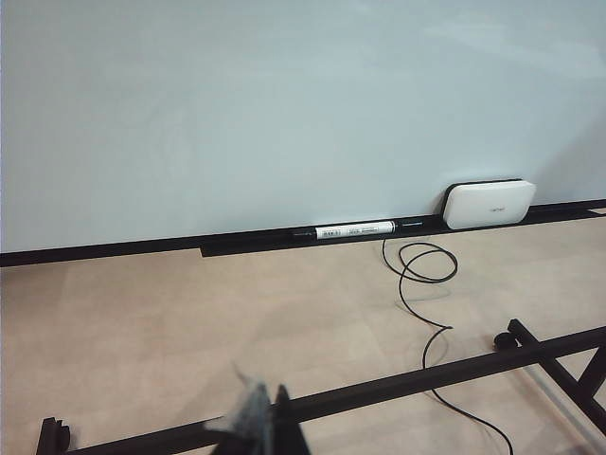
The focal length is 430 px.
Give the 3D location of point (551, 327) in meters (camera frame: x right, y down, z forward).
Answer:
(0.787, 0.324, 1.416)

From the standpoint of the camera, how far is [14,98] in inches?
14.48

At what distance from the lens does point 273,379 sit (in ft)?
3.805

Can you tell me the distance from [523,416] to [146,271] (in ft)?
4.042

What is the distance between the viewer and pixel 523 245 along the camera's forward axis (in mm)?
1832

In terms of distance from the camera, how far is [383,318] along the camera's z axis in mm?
1388

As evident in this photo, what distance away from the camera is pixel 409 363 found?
1243 mm

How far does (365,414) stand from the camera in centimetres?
109.3

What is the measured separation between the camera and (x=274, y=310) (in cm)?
138.1

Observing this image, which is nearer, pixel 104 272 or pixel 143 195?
pixel 143 195

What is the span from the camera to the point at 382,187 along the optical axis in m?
0.538

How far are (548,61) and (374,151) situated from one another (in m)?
0.233

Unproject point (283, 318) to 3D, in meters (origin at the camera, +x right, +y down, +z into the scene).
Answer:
(-0.087, 0.282, 1.355)

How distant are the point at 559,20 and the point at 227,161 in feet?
1.328

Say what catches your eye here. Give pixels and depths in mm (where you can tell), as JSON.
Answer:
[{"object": "looping thin black cable", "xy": [426, 276]}, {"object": "white labelled marker", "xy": [355, 229], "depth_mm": 543}, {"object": "white rounded-rectangle eraser", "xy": [489, 203], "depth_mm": 567}]

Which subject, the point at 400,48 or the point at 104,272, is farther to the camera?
the point at 104,272

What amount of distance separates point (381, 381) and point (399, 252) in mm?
980

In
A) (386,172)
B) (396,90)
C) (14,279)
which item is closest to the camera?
(396,90)
